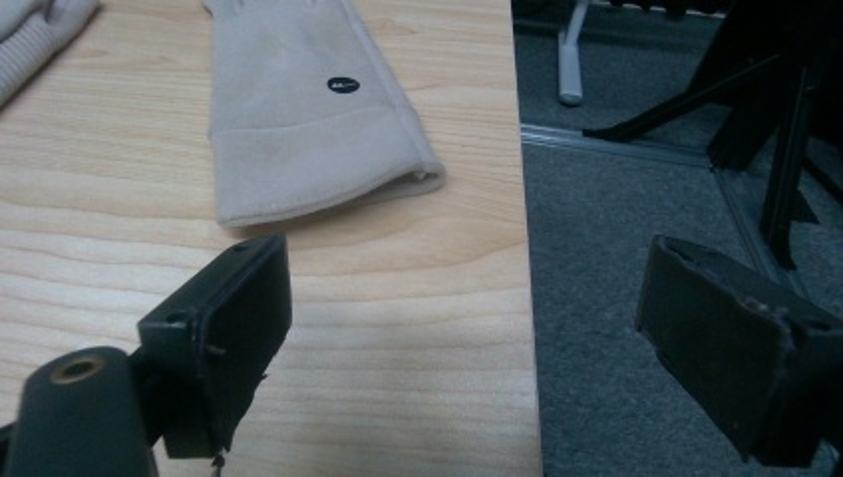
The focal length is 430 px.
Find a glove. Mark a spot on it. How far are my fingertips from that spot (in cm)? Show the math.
Where the fingertips would meet: pixel (455, 263), depth ≈ 11.2 cm
Glove: pixel (317, 134), depth ≈ 17.7 cm
Forward = object depth − fingertip depth = 17.7 − 11.2 = 6.5 cm
Right of the fingertips ≈ -5.1 cm
Down from the fingertips ≈ -4.9 cm
Total distance = √(forward² + right² + down²) = √(6.5² + (-5.1)² + (-4.9)²) = 9.6 cm
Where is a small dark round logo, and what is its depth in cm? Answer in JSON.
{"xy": [340, 84], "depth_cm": 19.7}
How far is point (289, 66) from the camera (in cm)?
20.8
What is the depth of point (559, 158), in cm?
118.2
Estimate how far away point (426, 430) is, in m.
0.112
